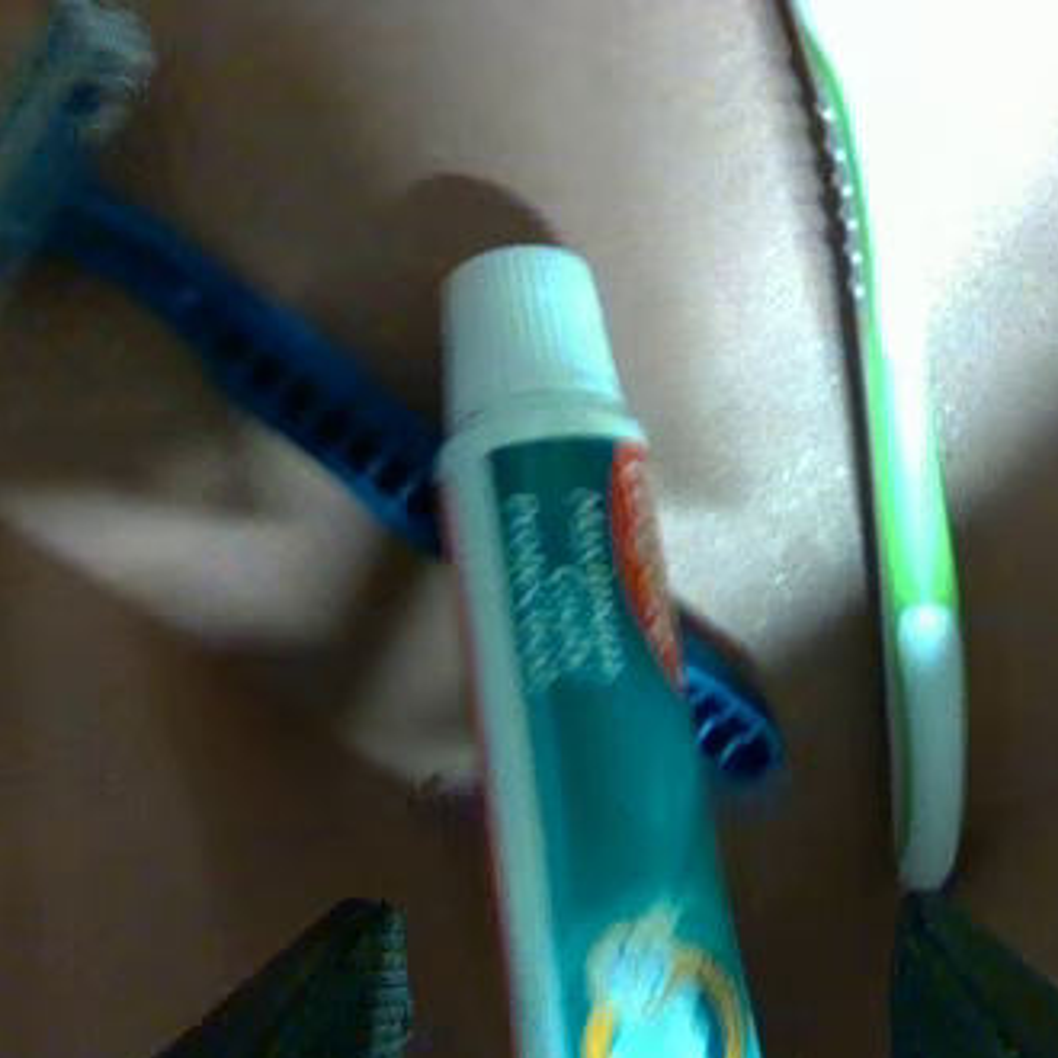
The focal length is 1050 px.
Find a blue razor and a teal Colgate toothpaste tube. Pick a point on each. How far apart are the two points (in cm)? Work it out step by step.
Blue razor: pixel (17, 197), depth ≈ 10.2 cm
Teal Colgate toothpaste tube: pixel (636, 1056), depth ≈ 8.5 cm
Difference in the image plane ≈ 9.8 cm
Depth difference = 10.2 − 8.5 = 1.7 cm
Total distance = √(difference in the image plane² + depth difference²) = √(9.8² + 1.7²) = 9.9 cm
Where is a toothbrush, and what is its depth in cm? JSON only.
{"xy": [921, 642], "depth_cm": 12.9}
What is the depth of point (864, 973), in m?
0.166
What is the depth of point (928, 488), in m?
0.123
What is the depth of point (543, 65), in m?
0.108
